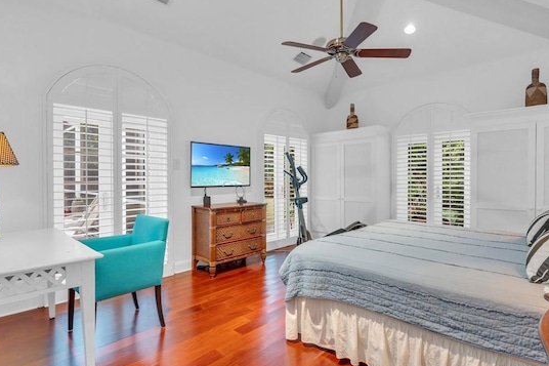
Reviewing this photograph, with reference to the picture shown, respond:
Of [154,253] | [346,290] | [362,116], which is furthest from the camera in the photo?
[362,116]

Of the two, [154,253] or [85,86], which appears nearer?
[154,253]

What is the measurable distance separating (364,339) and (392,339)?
0.68 feet

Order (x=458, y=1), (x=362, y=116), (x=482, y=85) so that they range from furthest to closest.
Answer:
1. (x=362, y=116)
2. (x=482, y=85)
3. (x=458, y=1)

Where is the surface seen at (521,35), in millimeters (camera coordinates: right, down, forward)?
(3090, -1841, 3800)

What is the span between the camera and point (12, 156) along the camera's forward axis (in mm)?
2300

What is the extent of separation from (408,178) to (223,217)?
299 centimetres

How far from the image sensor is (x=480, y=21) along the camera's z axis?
3.80 meters

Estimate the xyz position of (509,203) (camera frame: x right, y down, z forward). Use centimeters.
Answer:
(286, 25, 372)

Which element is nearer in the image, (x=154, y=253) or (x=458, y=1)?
(x=154, y=253)

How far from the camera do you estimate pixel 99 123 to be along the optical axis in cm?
334

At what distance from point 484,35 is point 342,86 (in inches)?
90.4

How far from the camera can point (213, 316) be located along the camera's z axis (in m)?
2.77

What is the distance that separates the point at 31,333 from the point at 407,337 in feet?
9.09

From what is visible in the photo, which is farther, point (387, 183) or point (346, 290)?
point (387, 183)

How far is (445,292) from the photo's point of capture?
164cm

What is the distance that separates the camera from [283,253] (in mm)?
4933

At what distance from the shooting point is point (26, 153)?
295 cm

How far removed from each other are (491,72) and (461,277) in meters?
3.83

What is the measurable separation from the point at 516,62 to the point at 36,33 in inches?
220

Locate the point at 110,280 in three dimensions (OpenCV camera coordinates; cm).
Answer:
(-116, 69, 223)

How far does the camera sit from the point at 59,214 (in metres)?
3.12

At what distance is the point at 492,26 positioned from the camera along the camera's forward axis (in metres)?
3.82
